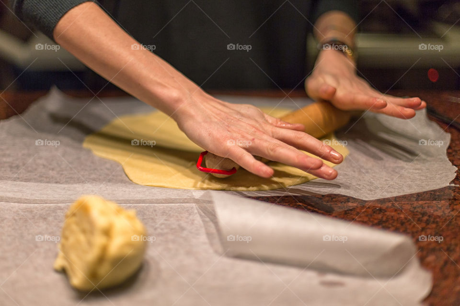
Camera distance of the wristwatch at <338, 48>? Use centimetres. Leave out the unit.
84.3
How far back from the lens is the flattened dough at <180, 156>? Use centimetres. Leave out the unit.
71.2
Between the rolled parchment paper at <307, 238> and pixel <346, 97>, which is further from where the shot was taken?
pixel <346, 97>
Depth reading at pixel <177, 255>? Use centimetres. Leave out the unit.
51.4
